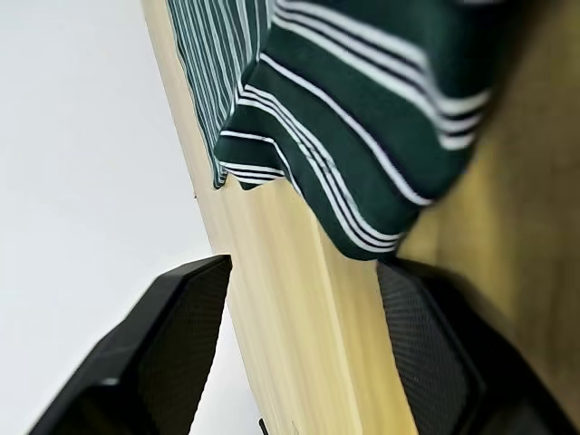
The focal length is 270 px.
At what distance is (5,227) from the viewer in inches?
21.44

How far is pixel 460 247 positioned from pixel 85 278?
2.484 ft

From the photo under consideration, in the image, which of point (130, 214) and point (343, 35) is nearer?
point (343, 35)

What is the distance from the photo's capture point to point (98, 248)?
2.038 feet

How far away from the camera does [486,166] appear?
67 millimetres

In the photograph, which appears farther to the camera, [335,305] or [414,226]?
[335,305]

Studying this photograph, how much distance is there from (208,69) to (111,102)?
523 mm

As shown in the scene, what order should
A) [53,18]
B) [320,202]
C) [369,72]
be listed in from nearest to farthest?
1. [369,72]
2. [320,202]
3. [53,18]

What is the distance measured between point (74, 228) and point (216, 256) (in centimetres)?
67.7

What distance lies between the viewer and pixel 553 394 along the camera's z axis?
6.7cm

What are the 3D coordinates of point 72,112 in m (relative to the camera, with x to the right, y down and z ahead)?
(-0.461, -0.255, 0.566)

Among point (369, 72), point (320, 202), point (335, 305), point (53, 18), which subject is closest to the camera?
point (369, 72)

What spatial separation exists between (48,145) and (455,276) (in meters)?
0.757

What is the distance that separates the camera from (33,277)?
1.888ft

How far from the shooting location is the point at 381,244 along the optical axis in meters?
0.091

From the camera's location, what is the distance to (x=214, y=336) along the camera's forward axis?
8.7 centimetres

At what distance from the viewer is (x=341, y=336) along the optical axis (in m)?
0.151

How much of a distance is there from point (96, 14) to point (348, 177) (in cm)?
76.4

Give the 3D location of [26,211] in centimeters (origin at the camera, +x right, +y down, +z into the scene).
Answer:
(-54.9, -5.0, 55.9)

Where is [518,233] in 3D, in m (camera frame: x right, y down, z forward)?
(0.053, -0.001, 0.065)

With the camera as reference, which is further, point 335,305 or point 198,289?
point 335,305

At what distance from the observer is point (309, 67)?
0.090 m
